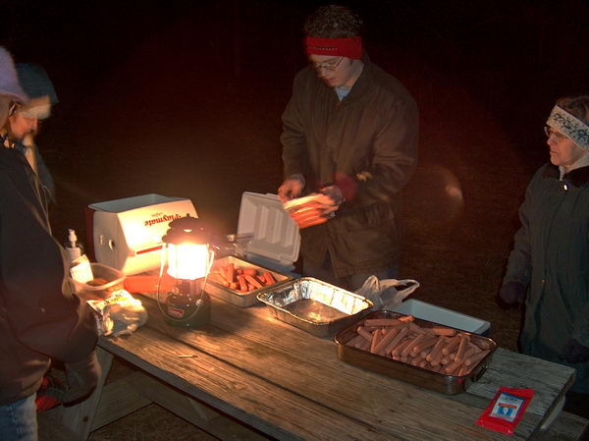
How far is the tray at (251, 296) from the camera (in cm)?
216.8
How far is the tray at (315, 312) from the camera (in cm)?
199.7
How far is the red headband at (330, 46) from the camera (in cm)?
215.0
